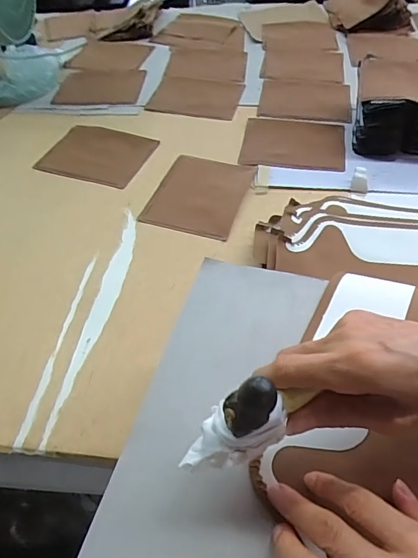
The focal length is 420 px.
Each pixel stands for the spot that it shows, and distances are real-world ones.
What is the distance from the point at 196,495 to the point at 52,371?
0.260 meters

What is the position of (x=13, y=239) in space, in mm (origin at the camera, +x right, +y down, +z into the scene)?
(-308, -61, 664)

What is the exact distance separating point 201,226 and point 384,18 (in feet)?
2.833

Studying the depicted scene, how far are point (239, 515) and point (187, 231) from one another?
0.431 metres

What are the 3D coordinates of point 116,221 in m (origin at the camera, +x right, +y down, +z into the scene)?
(-0.145, -0.090, 0.659)

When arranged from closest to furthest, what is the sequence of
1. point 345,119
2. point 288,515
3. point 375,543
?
1. point 375,543
2. point 288,515
3. point 345,119

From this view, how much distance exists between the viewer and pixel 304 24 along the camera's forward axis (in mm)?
1190

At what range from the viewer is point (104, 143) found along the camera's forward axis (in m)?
0.771

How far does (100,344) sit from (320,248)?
307 mm

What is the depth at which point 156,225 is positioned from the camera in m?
0.641

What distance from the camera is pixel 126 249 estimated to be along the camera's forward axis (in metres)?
0.606

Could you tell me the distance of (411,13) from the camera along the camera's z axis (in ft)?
3.561

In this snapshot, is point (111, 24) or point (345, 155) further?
point (111, 24)

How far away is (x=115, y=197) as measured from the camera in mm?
691

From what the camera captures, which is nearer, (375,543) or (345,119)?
(375,543)

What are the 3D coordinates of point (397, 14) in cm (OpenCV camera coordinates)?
(48.2, -67.6, 107.7)

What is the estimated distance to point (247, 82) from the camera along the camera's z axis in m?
0.942

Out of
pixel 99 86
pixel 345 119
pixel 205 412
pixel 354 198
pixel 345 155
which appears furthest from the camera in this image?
pixel 99 86

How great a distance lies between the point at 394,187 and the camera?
685 millimetres

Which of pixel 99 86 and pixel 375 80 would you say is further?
pixel 99 86

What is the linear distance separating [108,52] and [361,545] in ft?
3.664

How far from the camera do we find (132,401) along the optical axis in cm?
45.3

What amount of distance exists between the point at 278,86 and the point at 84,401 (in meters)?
0.784
